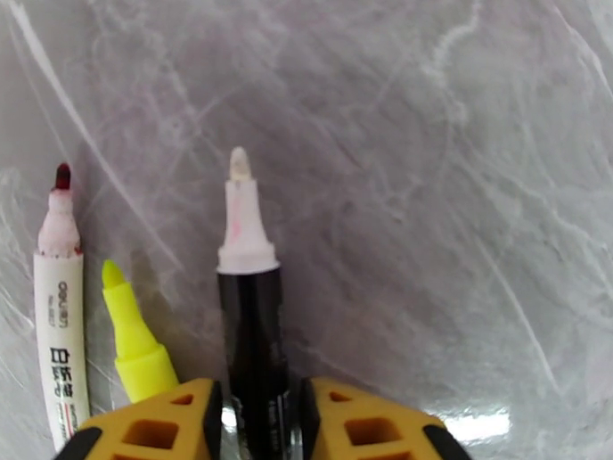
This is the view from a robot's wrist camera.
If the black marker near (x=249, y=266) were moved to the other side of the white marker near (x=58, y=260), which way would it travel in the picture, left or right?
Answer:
left
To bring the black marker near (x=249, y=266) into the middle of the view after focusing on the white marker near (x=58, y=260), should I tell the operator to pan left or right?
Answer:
right
